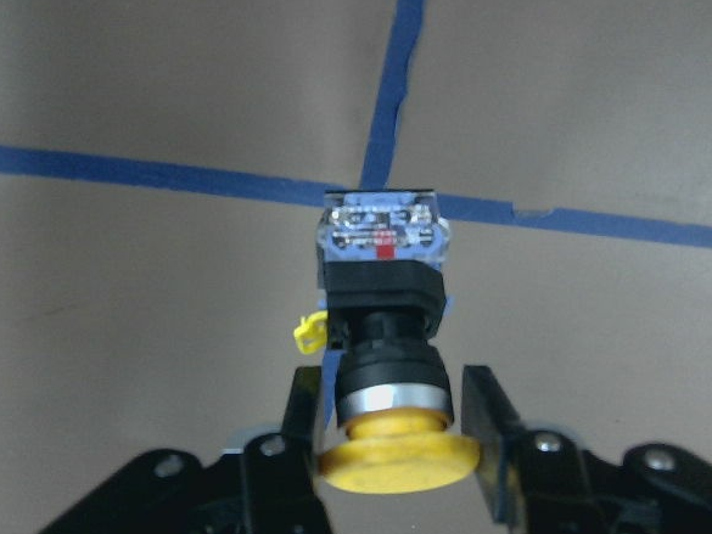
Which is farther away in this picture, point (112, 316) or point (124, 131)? Point (112, 316).
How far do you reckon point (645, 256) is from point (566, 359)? About 6.1 cm.
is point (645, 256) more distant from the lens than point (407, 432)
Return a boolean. True
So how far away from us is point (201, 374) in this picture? About 24.8 cm.
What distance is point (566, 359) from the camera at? About 26.6 cm.
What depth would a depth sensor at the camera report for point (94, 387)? About 24.6 cm.
